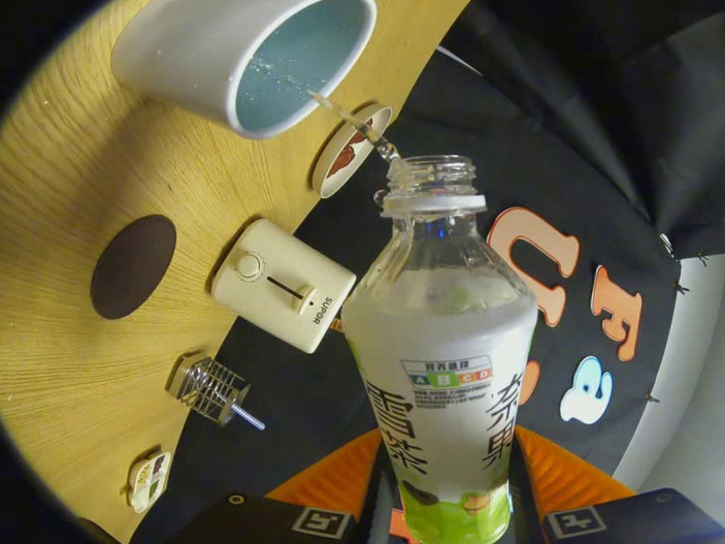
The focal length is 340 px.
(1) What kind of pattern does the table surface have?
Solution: Light wood grain
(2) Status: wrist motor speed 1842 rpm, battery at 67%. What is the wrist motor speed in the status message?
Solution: The wrist motor speed is 1842 rpm.
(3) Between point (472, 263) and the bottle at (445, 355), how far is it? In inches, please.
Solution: 1.2
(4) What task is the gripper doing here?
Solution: Pouring liquid into a container
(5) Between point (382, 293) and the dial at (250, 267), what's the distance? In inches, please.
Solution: 11.5
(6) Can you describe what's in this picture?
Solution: A gripper with orange fingers tips a bottle so that liquid pours into a white container on a wooden table, with a cream toaster, a dark round mat and a few small items nearby and colourful letters on a black backdrop.
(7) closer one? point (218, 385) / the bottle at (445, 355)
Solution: bottle at (445, 355)
